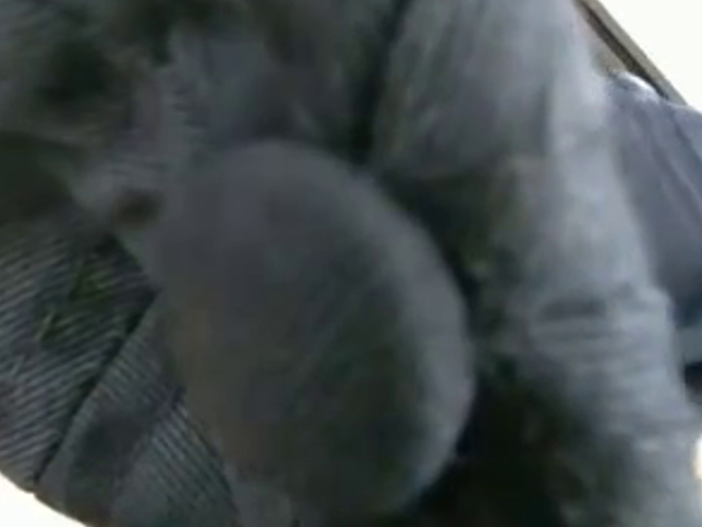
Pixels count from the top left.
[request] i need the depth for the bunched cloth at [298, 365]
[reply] approx. 5.8 cm
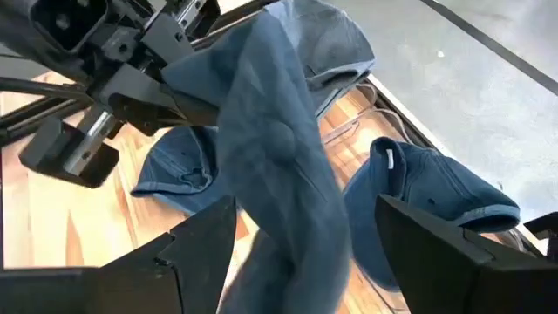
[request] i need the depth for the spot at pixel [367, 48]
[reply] approx. 44.1 cm
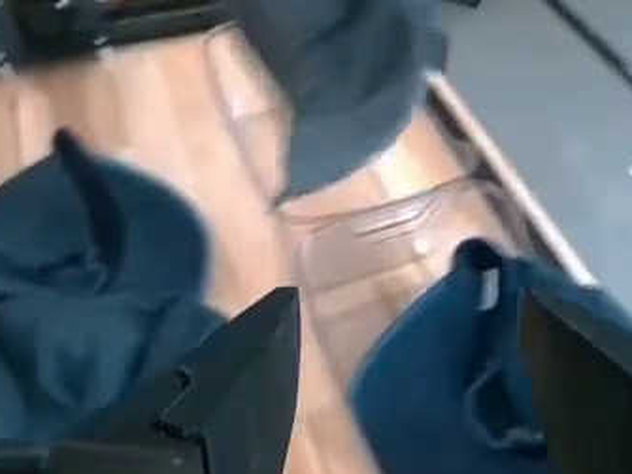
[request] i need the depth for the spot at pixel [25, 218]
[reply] approx. 54.4 cm
